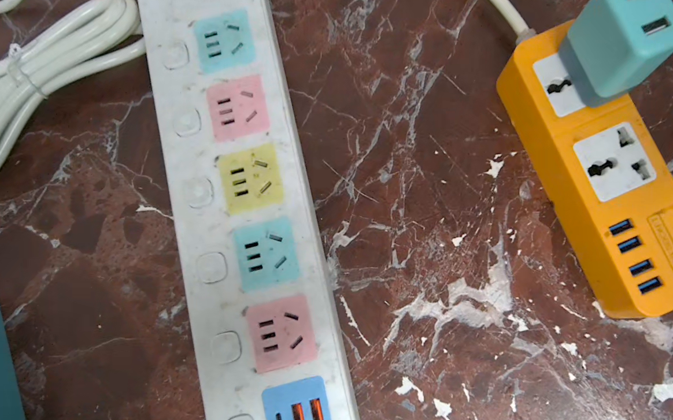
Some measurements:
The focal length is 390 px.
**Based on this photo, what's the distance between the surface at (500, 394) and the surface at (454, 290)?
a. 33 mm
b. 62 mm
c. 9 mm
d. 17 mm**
b.

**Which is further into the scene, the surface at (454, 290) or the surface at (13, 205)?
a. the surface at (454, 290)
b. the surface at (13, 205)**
b.

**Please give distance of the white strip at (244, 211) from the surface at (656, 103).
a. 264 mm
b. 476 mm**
a.

